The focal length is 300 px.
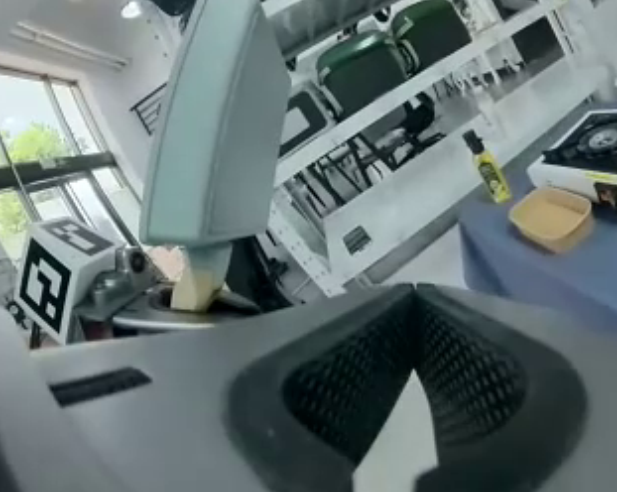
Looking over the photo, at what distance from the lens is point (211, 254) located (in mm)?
241

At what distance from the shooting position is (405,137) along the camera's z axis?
1.80m

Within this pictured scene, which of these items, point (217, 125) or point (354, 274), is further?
point (354, 274)

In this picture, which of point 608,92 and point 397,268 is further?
point 397,268

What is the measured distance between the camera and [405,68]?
0.89 meters

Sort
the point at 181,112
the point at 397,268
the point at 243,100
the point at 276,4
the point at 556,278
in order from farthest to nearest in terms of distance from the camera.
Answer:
the point at 397,268, the point at 276,4, the point at 556,278, the point at 243,100, the point at 181,112

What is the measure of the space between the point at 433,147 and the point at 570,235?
106.0 centimetres

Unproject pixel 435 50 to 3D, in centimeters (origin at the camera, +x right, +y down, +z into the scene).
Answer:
(41.8, -68.2, 83.7)

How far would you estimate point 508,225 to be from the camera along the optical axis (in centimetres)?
56.8

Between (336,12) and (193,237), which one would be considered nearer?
(193,237)

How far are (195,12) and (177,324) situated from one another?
20.1 cm

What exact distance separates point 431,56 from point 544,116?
0.52 m

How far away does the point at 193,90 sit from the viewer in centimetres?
16.6

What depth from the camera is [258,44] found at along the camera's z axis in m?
0.20

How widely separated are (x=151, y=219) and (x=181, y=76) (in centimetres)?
8.1

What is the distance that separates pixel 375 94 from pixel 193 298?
0.91 meters

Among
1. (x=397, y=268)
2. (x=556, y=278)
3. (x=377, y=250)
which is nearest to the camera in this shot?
(x=556, y=278)

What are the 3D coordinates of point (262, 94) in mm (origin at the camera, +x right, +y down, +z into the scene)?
(-43, -117, 229)

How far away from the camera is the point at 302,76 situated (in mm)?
918

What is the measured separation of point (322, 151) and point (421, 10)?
0.65 meters

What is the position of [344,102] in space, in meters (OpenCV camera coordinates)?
(0.098, -0.469, 0.924)

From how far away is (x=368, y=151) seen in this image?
5.694 ft

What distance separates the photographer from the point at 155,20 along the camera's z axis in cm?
73.7
